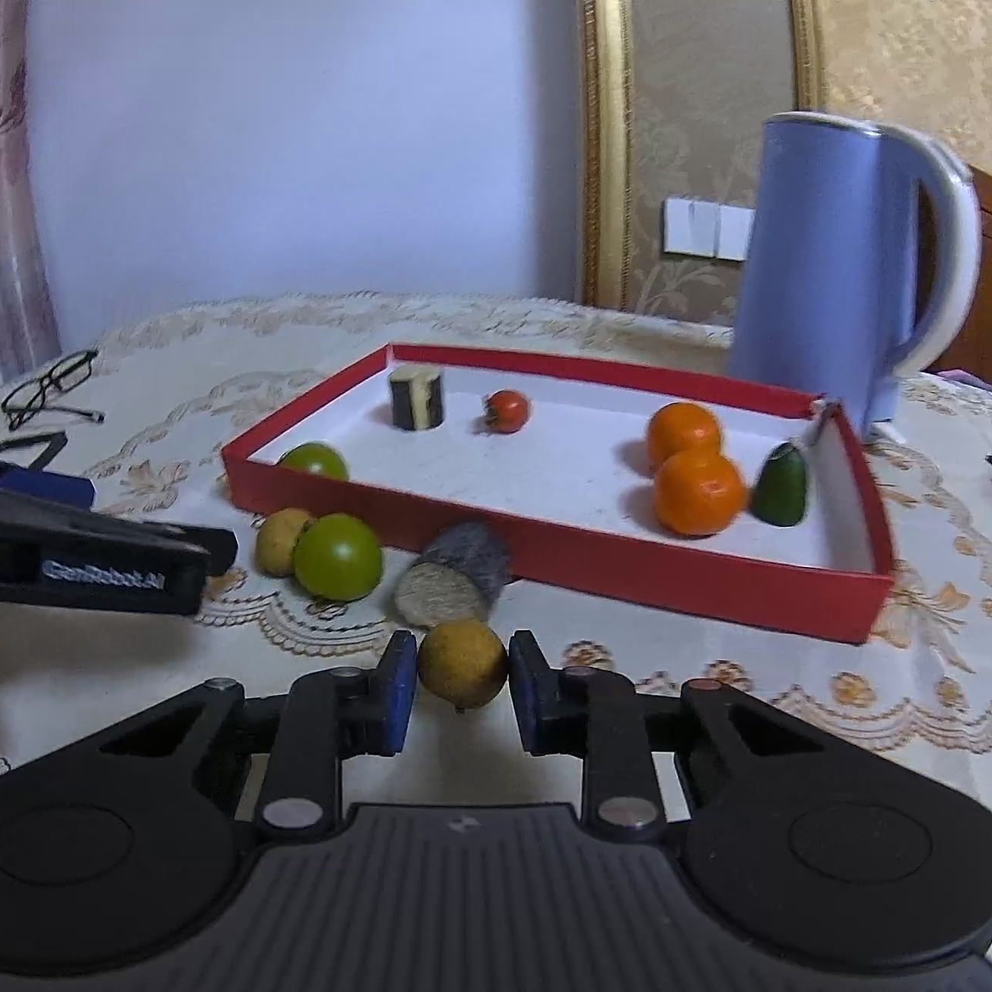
Seen from the camera, does reaching the dark cut stub from its right put the hand between the blue kettle and the dark cut stub?
=> Yes
Which way should a wrist camera swing, left or right, to re-center its view from the dark cylinder near column 417, row 397 to the green fruit near column 781, row 484?
=> Right
Seen from the camera, does reaching the green fruit near column 781, row 484 from its right put the hand between the dark cut stub and the green fruit near column 781, row 484?
=> No
When handing tools across in bottom-to-top image order, which of the blue kettle or the dark cut stub passes over last?
=> The blue kettle
A list sorted from nearest to farthest from the camera puts the small brown fruit near column 462, row 662 before the blue kettle. Is that order wrong or correct?
=> Correct
If the dark cylinder near column 417, row 397 and the blue kettle got mixed up and traded places, where would the blue kettle sit relative to the dark cylinder near column 417, row 397 afterward, left or right?
=> Left
